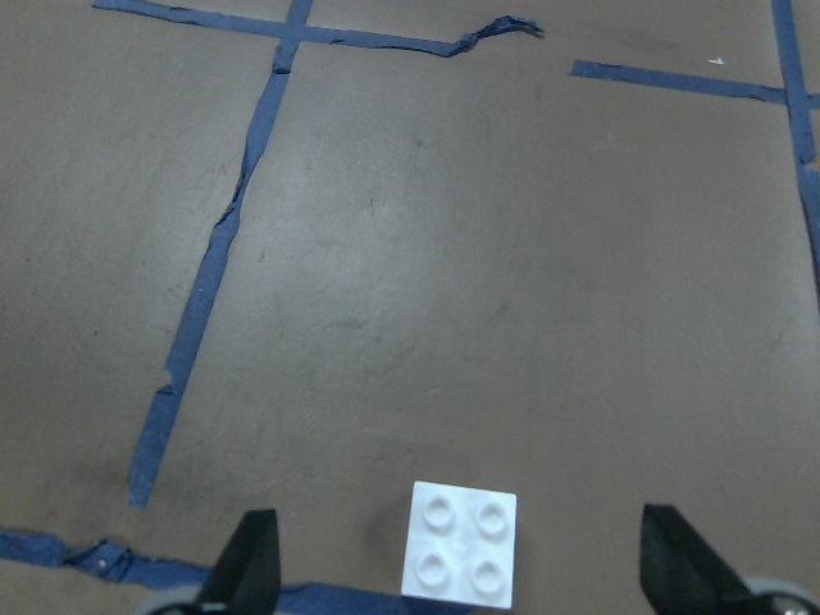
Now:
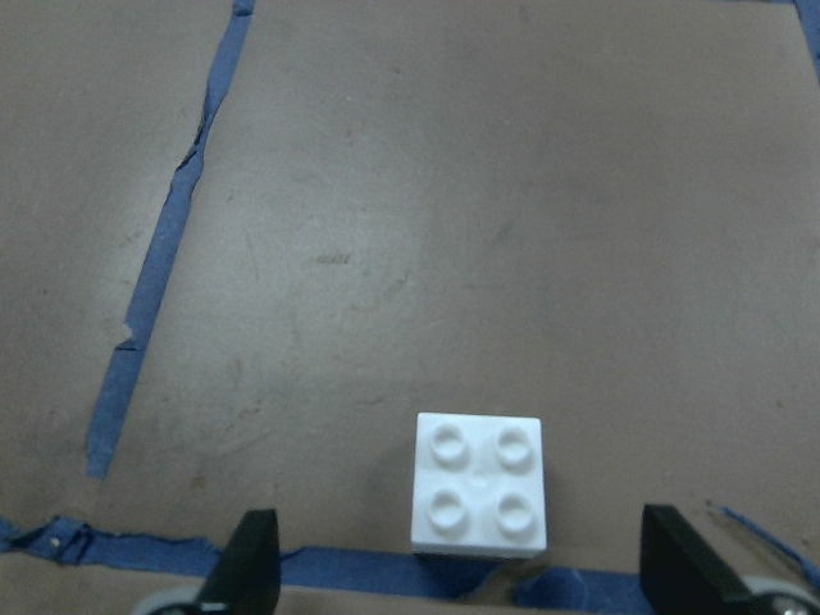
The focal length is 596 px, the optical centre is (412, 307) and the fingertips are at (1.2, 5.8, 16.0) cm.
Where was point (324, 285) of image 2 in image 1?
[341, 347]
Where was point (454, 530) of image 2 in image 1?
[437, 587]
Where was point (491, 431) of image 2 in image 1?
[475, 503]
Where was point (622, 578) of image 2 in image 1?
out of view
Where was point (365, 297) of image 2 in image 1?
[376, 362]
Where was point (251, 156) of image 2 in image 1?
[283, 218]
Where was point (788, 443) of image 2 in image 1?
[725, 524]
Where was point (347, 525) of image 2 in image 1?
[348, 567]
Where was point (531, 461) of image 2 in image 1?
[505, 533]
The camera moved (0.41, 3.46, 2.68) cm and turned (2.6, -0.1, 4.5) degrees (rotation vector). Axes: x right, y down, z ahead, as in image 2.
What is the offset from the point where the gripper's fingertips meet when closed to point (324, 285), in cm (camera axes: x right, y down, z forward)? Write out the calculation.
Match in image 1: (341, 347)
Lens distortion: small
Without the rotation = (341, 347) rotated by (-2.6, 0.1, -4.5) degrees = (346, 380)
Parallax in y = 380 - 285 = 95 px
Pixels from centre = 380 - 307 = 73 px
Depth = (focal length * move down - pixels from centre * move ahead) / parallax = (596 * 3.46 - 73 * 2.68) / 95 = (2062.16 - 195.64) / 95 = 1866.52 / 95 = 19.6 cm
Right of the camera = (x - centre x) * depth / focal length = (324 - 412) * 19.6 / 596 = -2.9 cm
Down from the camera = (y - centre y) * depth / focal length = (285 - 307) * 19.6 / 596 = -0.7 cm
From the fingertips = (right, down, depth) - fingertips = (-2.9, -0.7, 19.6) - (1.2, 5.8, 16.0) = (-4.1, -6.5, 3.6) cm
Between the fingers? no
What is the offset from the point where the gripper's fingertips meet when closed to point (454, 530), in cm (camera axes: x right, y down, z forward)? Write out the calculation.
Match in image 1: (437, 587)
Lens distortion: small
Without the rotation = (437, 587) rotated by (-2.6, 0.1, -4.5) degrees = (462, 618)
Parallax in y = 618 - 530 = 88 px
Pixels from centre = 618 - 307 = 311 px
Depth = (focal length * move down - pixels from centre * move ahead) / parallax = (596 * 3.46 - 311 * 2.68) / 88 = (2062.16 - 833.48) / 88 = 1228.68 / 88 = 14.0 cm
Right of the camera = (x - centre x) * depth / focal length = (454 - 412) * 14.0 / 596 = 1.0 cm
Down from the camera = (y - centre y) * depth / focal length = (530 - 307) * 14.0 / 596 = 5.2 cm
From the fingertips = (right, down, depth) - fingertips = (1.0, 5.2, 14.0) - (1.2, 5.8, 16.0) = (-0.2, -0.6, -2.0) cm
Between the fingers? yes
